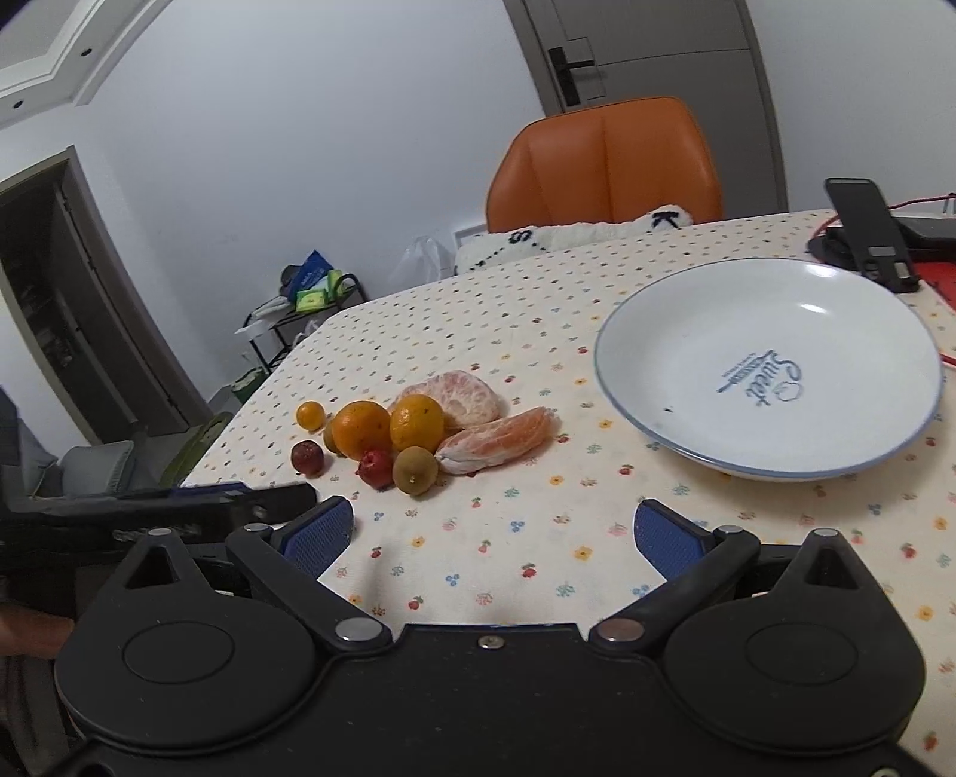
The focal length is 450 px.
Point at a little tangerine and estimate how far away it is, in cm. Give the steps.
Position in the image: (359, 427)
Opposite edges: (352, 402), (368, 450)
Size in pixels = sqrt((368 - 352)**2 + (450 - 402)**2) = 51 px
True size ~ 3.4 cm
Depth = focal length * true size / size in pixels = 450 * 3.4 / 51 = 30.0 cm
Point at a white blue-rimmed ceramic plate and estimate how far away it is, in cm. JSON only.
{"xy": [758, 368], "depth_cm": 23.9}
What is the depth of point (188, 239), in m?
1.957
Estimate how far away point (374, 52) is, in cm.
133.8
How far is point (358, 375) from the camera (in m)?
0.430
